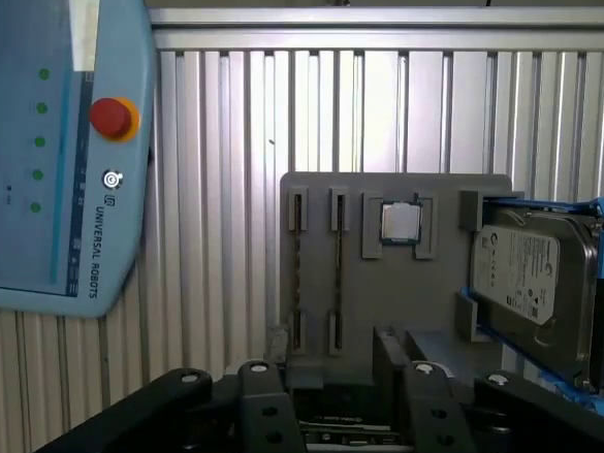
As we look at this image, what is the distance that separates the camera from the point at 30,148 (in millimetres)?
339

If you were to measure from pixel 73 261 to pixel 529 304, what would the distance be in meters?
0.359

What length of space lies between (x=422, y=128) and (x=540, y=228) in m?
0.143

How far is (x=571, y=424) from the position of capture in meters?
0.089

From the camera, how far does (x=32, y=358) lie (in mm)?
387

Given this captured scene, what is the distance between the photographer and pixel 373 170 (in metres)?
0.367

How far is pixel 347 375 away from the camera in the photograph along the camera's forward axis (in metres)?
0.377

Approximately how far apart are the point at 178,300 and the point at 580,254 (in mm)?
316

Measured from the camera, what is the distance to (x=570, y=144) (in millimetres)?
364

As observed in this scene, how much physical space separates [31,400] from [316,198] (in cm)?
33.9

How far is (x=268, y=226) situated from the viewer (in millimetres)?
373

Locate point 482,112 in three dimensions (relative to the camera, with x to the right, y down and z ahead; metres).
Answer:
(0.161, -0.101, 0.362)

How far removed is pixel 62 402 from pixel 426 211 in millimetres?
390

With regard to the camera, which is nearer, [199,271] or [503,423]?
[503,423]

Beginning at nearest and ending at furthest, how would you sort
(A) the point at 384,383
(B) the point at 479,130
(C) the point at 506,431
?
(C) the point at 506,431 → (A) the point at 384,383 → (B) the point at 479,130

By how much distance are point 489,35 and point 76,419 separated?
0.525m

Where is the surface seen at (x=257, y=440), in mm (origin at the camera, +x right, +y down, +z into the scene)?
(-9, 42, 80)

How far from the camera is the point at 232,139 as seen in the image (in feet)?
1.200

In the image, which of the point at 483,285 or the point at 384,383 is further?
the point at 483,285

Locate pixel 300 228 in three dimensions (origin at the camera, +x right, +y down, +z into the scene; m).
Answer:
(-0.001, 0.002, 0.352)

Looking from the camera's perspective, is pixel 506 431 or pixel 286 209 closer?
pixel 506 431

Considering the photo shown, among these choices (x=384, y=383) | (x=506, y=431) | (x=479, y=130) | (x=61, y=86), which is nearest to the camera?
(x=506, y=431)

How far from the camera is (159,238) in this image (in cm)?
37.4
